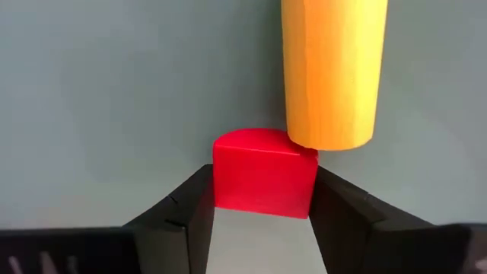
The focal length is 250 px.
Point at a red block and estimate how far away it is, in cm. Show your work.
Pixel: (265, 173)
Endpoints: (212, 164), (315, 178)
Span in the image = √((315 − 212)² + (178 − 164)²) = 104 px
Actual span ≈ 3.8 cm
Distance from the camera = focal length × actual span ÷ span in the image = 250 × 3.8 ÷ 104 = 9.1 cm
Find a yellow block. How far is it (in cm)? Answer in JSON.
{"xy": [330, 68], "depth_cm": 7.0}
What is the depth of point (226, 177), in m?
0.09
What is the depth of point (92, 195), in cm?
12.8
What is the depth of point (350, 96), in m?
0.07
